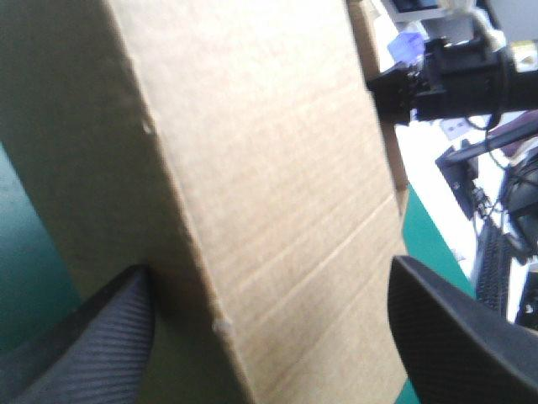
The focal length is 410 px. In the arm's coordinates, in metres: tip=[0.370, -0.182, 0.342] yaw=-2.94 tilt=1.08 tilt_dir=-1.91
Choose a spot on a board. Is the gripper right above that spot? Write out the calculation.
Board: at (252, 169)
Going straight down, the gripper lands at: (258, 294)
Error right in the image ≈ -0.008 m
Error up in the image ≈ 0.035 m
Image right, in the arm's axes = (cos(yaw), sin(yaw)) = (cos(-2.94), sin(-2.94)) = (-0.980, -0.200)
Image up, in the arm's axes = (-sin(yaw), cos(yaw)) = (0.200, -0.980)
Move = error right × image right + error up × image up = -0.008 × (-0.980, -0.200) + 0.035 × (0.200, -0.980) = (0.015, -0.033) m
Target = tip + move = (0.370, -0.182) + (0.015, -0.033) = (0.385, -0.215) m
Distance to move = √(0.015² + (-0.033)²) = 0.036 m
Lined up (within 0.02 m)? 0.036 ≥ 0.02, so no
